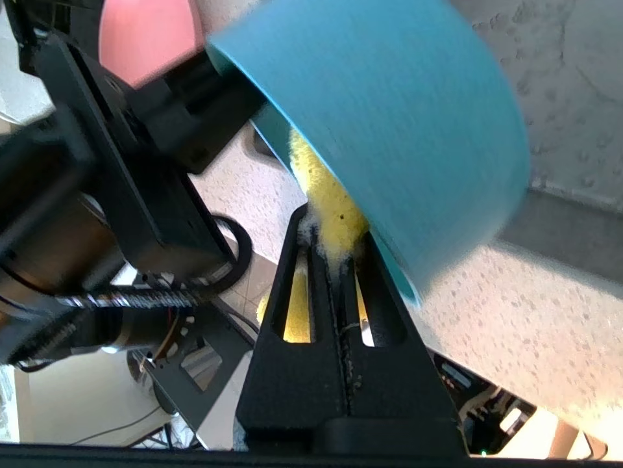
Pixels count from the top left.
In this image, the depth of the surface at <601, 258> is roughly 30.3 centimeters.
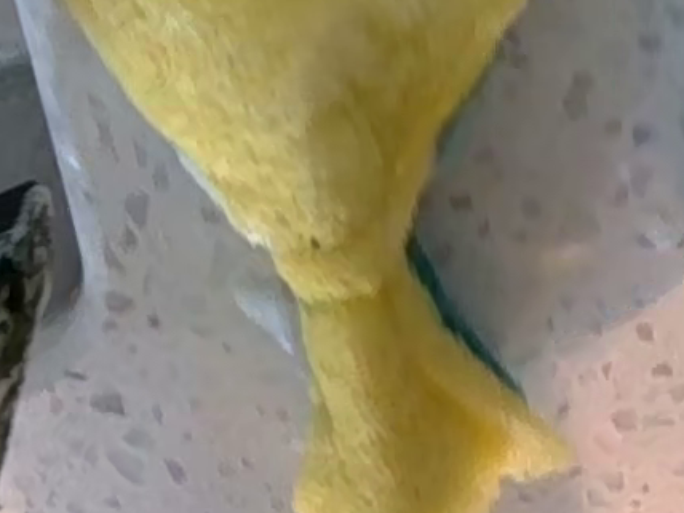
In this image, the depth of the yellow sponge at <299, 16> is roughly 9.9 centimeters.
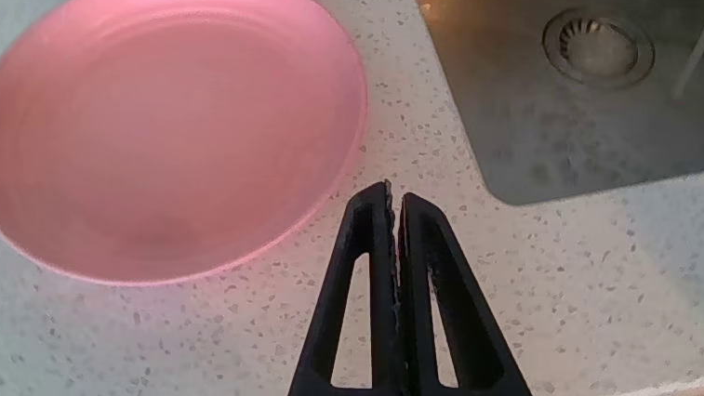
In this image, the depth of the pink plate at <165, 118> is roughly 34.5 centimeters.
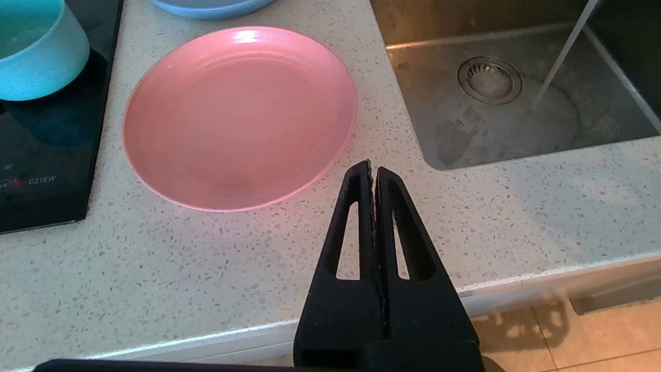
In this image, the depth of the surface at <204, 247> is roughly 28.2 centimeters.
